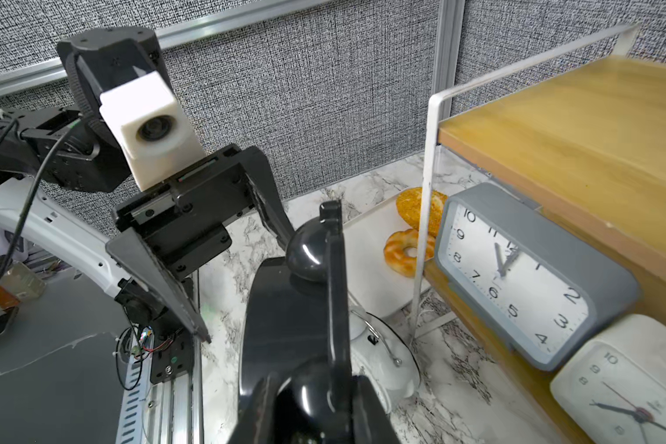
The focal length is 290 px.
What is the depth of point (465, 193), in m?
0.29
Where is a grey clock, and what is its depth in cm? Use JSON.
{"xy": [543, 287], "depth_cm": 23.8}
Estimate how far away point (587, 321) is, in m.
0.20
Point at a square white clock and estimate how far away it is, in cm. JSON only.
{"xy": [654, 399], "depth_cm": 18.6}
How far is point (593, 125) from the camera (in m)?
0.21
